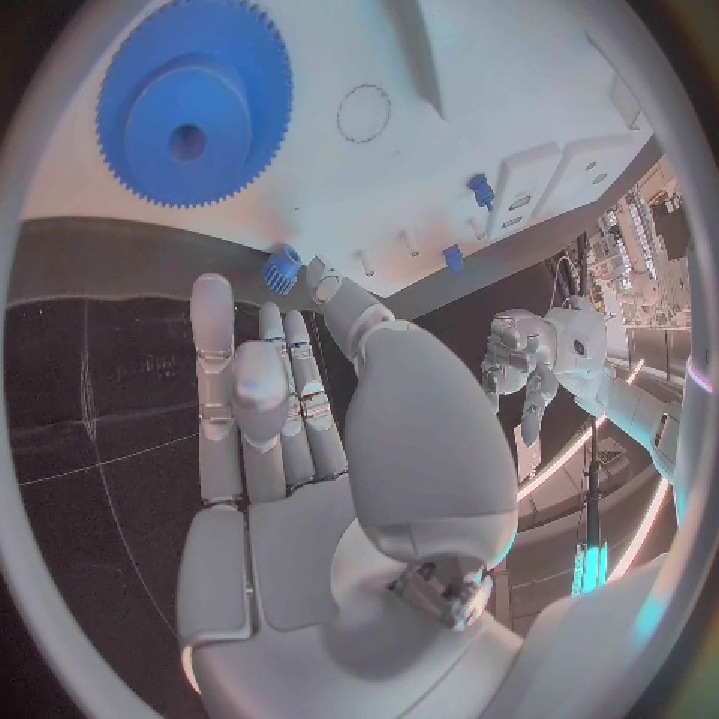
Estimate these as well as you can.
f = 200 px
Distance of the small blue gear at (x=280, y=268) from the lens? Answer in a sentence.
The small blue gear at (x=280, y=268) has a depth from the camera of 11.9 cm.
How far does the surface at (x=451, y=253) lie from the point of view of this shot? Answer in a sentence.
In this image, the depth of the surface at (x=451, y=253) is roughly 21.1 cm.
Okay, how far behind the surface at (x=192, y=240) does the surface at (x=424, y=265) sit? Answer in a sentence.
From the camera, the surface at (x=424, y=265) is more distant than the surface at (x=192, y=240) by 16.5 cm.
